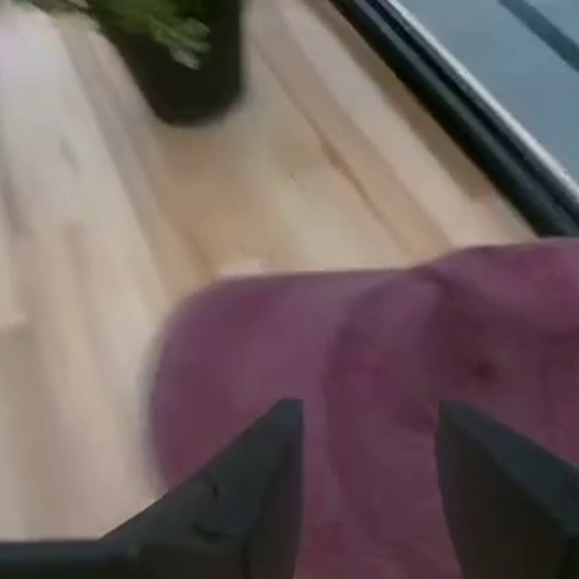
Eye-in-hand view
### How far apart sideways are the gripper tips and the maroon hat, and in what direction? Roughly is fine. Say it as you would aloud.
right: six centimetres

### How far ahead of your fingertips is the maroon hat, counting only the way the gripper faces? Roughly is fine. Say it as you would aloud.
twelve centimetres

